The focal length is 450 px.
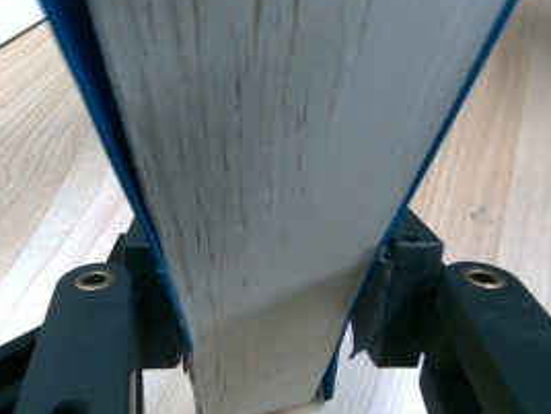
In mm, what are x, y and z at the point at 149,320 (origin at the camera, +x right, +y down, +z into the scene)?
(-24, 21, 82)

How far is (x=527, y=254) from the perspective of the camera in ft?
0.563

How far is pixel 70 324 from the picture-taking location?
2.43 inches

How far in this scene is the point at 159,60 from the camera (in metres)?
0.045

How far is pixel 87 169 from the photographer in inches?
7.23

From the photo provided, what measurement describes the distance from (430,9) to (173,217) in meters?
0.040

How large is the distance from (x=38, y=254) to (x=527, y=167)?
203 millimetres

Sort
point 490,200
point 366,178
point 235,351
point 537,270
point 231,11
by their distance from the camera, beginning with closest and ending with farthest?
1. point 231,11
2. point 366,178
3. point 235,351
4. point 537,270
5. point 490,200

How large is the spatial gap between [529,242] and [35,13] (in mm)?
286

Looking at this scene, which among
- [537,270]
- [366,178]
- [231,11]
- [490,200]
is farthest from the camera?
[490,200]

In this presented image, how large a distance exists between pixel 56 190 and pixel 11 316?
56mm

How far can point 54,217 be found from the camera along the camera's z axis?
0.167 m

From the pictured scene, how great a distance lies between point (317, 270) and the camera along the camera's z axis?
0.079 meters

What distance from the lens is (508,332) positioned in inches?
2.58

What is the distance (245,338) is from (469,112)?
18.2cm

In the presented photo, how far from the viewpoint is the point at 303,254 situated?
0.075 meters

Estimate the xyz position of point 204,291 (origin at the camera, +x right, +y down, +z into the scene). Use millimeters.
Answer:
(-12, 14, 76)

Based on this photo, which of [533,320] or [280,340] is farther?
[280,340]

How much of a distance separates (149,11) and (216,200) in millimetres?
27

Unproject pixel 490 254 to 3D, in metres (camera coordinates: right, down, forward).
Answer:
(0.078, 0.017, 0.170)

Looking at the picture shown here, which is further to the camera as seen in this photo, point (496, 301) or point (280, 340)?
point (280, 340)

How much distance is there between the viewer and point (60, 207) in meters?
0.170
